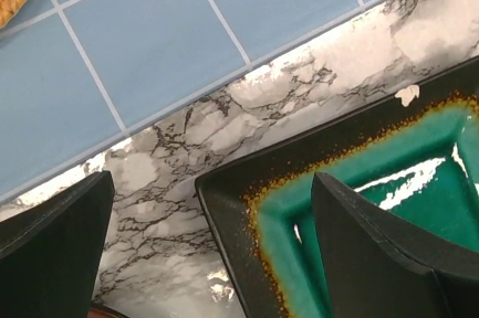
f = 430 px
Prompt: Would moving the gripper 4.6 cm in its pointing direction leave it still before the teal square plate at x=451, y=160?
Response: Yes.

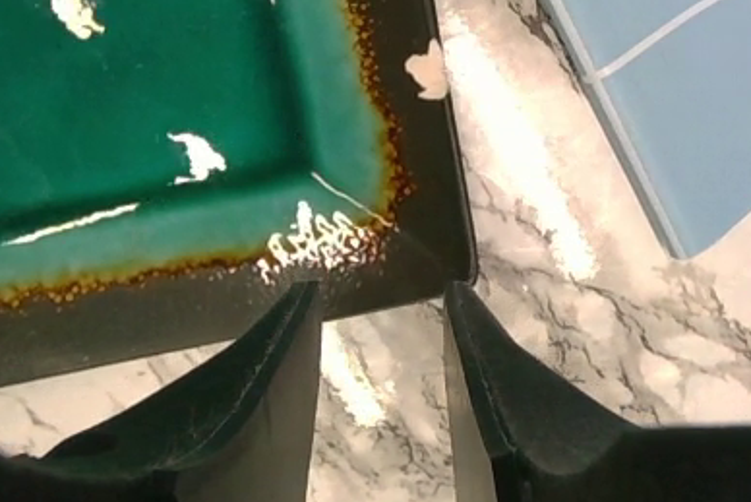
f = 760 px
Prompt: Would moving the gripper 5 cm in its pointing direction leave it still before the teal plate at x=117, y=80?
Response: Yes.

